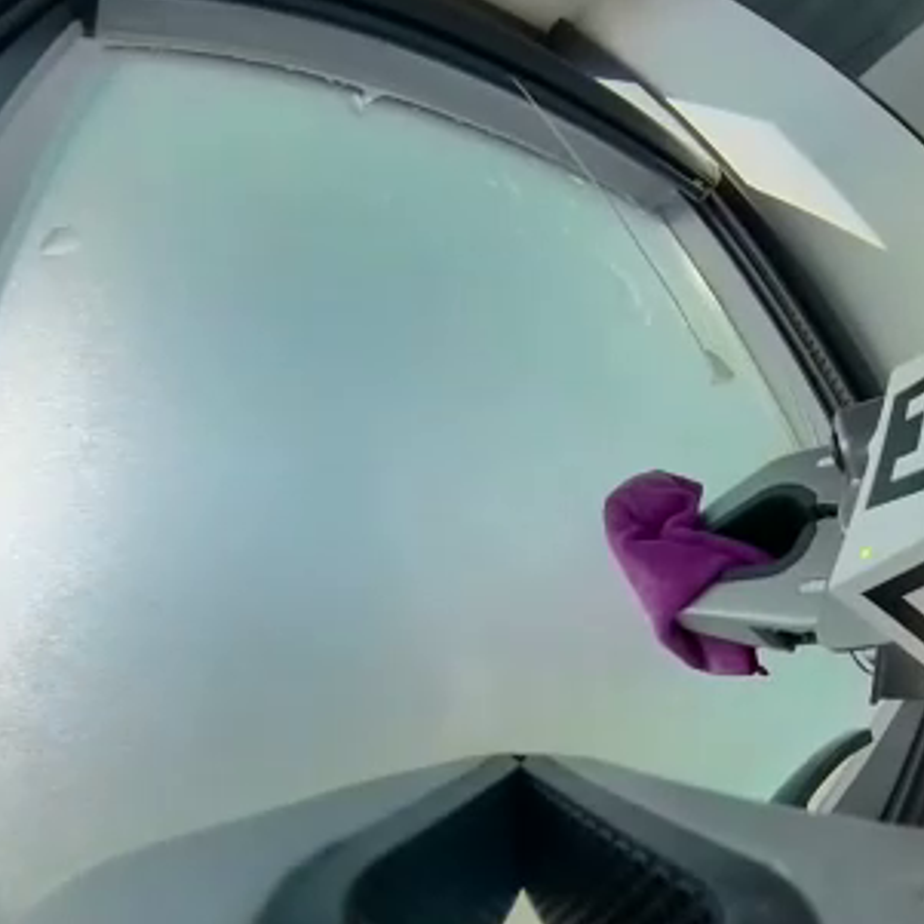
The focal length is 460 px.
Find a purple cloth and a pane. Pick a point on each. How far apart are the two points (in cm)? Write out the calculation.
Purple cloth: at (670, 557), depth ~ 21.7 cm
Pane: at (314, 388), depth ~ 21.2 cm
Difference across the image ~ 19.3 cm
Depth difference = 21.7 - 21.2 = 0.5 cm
Total distance = sqrt(difference across the image**2 + depth difference**2) = sqrt(19.3**2 + 0.5**2) = 19.3 cm
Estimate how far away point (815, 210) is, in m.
0.54
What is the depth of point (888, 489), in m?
0.11
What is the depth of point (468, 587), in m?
0.22
